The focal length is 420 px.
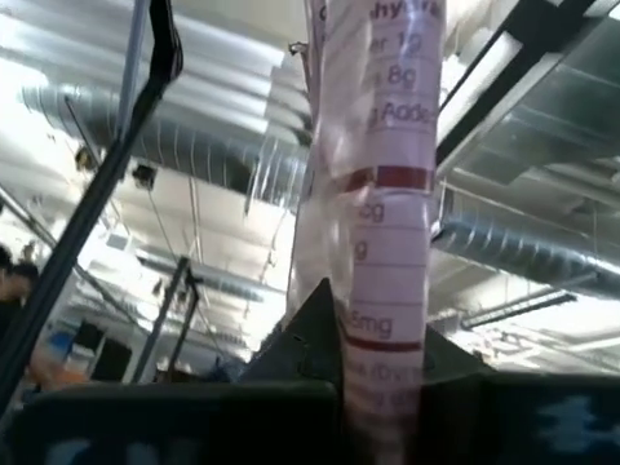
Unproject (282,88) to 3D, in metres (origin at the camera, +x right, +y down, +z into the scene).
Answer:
(-0.177, -0.910, 2.635)

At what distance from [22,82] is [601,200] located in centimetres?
396.7

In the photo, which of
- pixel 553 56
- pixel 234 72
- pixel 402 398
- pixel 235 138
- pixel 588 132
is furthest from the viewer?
pixel 235 138

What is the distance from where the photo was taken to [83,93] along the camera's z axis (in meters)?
2.695

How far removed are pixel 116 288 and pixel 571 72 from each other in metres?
4.663

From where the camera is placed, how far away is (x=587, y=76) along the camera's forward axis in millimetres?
2013

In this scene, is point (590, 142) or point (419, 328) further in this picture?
point (590, 142)

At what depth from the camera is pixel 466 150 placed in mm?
2448

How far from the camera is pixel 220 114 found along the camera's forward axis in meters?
2.853

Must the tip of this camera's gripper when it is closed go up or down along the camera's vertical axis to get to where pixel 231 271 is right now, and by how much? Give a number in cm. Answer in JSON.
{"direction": "down", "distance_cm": 45.5}

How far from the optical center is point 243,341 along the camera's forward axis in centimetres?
475.9

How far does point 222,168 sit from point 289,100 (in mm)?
763

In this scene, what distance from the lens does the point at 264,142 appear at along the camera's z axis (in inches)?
116.01

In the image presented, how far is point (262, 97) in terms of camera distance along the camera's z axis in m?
2.704

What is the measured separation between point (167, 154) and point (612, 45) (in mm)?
2660

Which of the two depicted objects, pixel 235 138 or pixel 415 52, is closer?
pixel 415 52

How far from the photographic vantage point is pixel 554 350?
4.553 m

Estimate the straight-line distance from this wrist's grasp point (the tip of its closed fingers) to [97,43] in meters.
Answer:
2.888

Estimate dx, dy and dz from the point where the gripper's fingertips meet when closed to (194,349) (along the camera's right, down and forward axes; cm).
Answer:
(-131.9, 130.6, 458.3)

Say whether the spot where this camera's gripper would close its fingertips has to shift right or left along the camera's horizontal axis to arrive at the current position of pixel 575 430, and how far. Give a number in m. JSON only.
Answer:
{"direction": "right", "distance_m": 0.017}

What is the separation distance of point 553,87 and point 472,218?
119.2cm

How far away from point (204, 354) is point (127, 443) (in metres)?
4.993

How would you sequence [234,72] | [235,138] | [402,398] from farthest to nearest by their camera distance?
[235,138]
[234,72]
[402,398]

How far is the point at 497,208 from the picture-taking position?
3.169 metres

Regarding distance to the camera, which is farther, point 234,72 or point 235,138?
point 235,138

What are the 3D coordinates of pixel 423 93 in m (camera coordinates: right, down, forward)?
(0.019, -0.023, 0.070)

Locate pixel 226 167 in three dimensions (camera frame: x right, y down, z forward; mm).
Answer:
(-622, -486, 3094)
